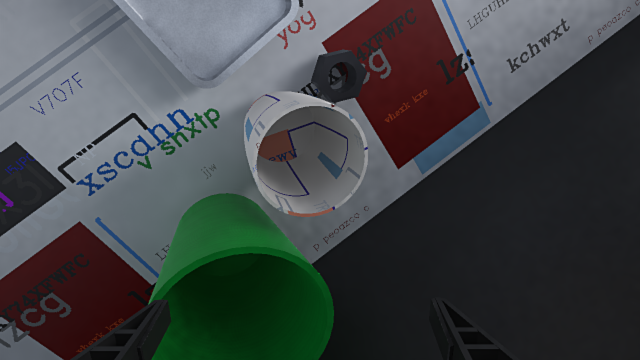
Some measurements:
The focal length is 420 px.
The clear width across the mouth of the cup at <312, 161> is 0.049 meters.
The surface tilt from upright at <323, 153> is 6°.
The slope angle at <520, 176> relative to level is 90°.
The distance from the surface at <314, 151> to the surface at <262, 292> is 0.087 meters.
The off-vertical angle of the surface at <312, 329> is 8°.
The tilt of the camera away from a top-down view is 26°.
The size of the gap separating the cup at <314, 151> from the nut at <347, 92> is 0.009 meters.
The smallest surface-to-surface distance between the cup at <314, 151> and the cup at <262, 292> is 0.011 meters.
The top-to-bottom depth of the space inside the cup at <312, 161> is 0.066 meters.
